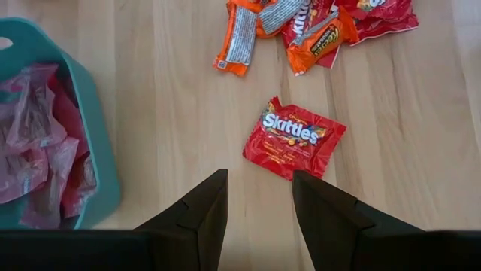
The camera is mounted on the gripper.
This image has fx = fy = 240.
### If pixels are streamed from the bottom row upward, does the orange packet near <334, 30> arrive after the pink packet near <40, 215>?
yes

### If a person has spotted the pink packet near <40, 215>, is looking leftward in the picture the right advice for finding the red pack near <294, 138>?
no

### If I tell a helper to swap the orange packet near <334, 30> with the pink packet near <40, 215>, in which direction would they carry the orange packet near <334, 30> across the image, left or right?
left

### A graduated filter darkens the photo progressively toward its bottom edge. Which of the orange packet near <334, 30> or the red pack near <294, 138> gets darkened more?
the red pack

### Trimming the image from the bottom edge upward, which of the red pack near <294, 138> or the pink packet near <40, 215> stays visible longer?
the red pack

